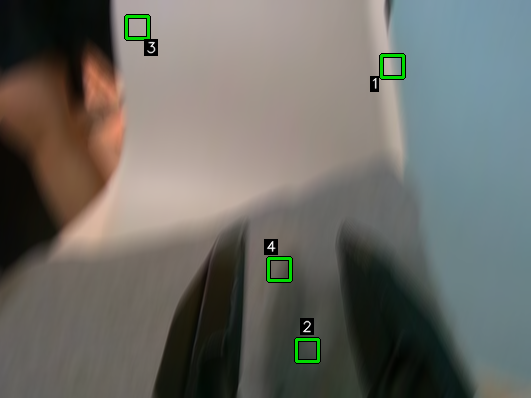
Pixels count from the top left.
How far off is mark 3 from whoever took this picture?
36.9 centimeters
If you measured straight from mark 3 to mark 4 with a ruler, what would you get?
33.7 centimeters
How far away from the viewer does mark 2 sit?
13.4 centimeters
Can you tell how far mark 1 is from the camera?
28.8 centimeters
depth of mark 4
16.4 centimeters
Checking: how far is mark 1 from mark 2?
25.0 centimeters
